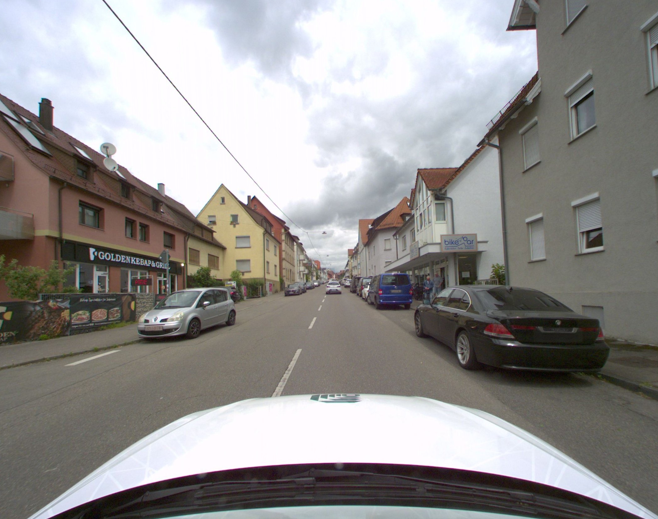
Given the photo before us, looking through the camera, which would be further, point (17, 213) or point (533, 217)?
point (17, 213)

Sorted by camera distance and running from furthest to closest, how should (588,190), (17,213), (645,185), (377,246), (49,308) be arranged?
(377,246) > (17,213) > (49,308) > (588,190) > (645,185)

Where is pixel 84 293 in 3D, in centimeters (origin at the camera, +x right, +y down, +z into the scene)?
(-864, 121, 1069)

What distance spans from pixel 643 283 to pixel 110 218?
23186 millimetres

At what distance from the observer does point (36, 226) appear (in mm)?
14311

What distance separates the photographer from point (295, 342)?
7281 millimetres

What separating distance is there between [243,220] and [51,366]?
31.8m

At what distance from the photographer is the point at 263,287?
36185mm

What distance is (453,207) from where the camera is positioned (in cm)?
1741

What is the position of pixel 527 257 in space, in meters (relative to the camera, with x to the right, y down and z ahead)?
(6.54, -0.05, 9.93)

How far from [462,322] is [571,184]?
226 inches

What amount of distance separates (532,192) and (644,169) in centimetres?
350

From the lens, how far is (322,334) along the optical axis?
27.0 ft

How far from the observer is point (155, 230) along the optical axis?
22945 mm

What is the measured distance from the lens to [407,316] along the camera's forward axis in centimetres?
1276

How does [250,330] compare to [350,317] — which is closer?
[250,330]

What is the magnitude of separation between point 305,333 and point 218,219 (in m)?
32.3

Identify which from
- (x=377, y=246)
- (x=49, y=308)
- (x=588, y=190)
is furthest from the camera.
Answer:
(x=377, y=246)

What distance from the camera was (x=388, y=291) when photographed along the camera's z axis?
15720 mm

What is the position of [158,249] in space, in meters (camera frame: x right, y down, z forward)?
(-12.93, -0.68, 23.12)

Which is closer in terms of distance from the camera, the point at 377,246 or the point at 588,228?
the point at 588,228

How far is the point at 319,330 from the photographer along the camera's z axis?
9.11 metres

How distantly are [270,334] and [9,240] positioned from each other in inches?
560
